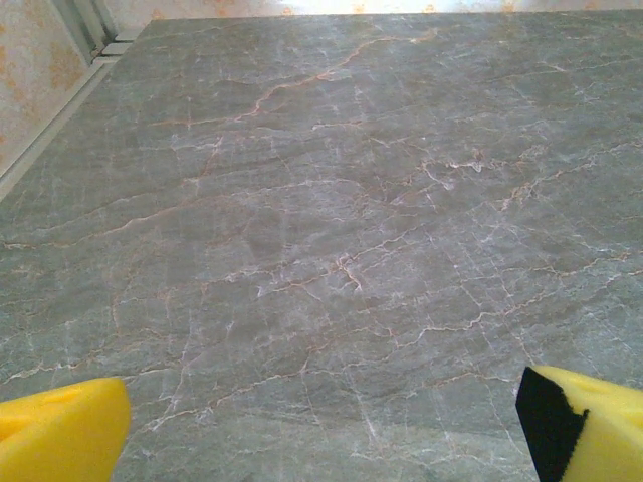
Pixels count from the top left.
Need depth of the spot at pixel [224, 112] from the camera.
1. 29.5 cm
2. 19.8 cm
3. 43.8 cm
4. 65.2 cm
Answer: 1. 29.5 cm
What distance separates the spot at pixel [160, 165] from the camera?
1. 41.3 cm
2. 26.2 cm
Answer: 2. 26.2 cm
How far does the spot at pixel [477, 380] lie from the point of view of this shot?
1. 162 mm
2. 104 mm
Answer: 1. 162 mm
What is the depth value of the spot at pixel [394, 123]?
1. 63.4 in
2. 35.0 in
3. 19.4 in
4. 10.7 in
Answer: 4. 10.7 in
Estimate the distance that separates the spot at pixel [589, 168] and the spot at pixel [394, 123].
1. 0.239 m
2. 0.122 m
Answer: 2. 0.122 m
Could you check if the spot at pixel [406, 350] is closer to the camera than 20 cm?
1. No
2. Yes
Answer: 2. Yes
